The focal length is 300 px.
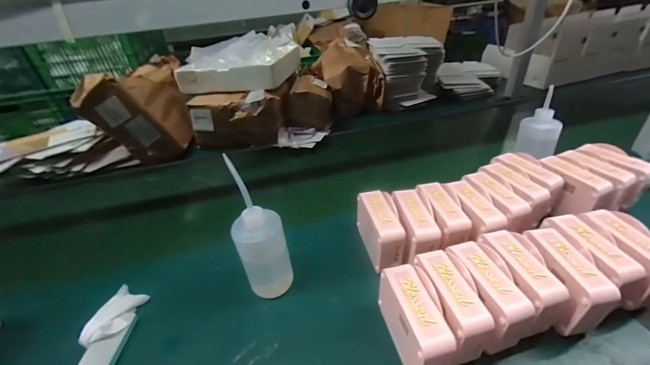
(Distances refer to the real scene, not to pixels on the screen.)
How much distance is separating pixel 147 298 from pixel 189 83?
641 mm

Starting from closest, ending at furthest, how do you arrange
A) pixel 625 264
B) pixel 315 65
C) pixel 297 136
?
pixel 625 264
pixel 297 136
pixel 315 65

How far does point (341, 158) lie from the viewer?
98.7cm

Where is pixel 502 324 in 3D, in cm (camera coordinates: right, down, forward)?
(21.5, 17.3, 36.3)

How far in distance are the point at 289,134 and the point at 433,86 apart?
1.901ft

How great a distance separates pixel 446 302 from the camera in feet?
1.239

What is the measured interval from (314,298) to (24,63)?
5.173 ft

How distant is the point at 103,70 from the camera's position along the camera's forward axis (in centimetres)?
133.0

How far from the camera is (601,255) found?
15.89 inches

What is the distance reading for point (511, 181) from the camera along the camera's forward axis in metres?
0.548

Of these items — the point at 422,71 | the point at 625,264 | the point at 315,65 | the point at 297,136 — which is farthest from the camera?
the point at 315,65

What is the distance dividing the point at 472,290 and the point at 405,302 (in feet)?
0.292

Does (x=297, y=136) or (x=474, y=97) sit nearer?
(x=297, y=136)

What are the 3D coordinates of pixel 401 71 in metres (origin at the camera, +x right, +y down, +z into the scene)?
(0.257, -0.372, 1.006)

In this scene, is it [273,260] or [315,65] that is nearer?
[273,260]

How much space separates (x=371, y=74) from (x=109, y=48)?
113.1cm

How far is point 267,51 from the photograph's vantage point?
0.938m

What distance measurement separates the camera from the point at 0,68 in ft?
3.841

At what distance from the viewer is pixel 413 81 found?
1035mm

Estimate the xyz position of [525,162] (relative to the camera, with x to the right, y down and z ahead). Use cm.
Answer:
(39.4, -3.9, 59.0)

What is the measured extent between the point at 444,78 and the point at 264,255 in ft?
3.245

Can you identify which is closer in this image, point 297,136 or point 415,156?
point 297,136

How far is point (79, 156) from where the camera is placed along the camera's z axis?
81.4 centimetres
